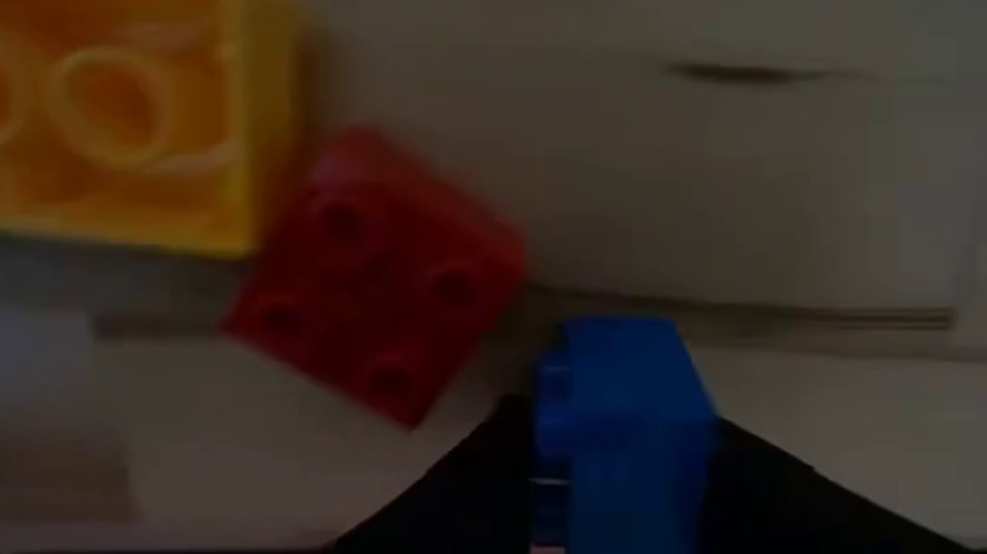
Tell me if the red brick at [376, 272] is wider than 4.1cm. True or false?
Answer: False.
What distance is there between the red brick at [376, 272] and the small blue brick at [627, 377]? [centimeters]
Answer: Approximately 3.8cm.
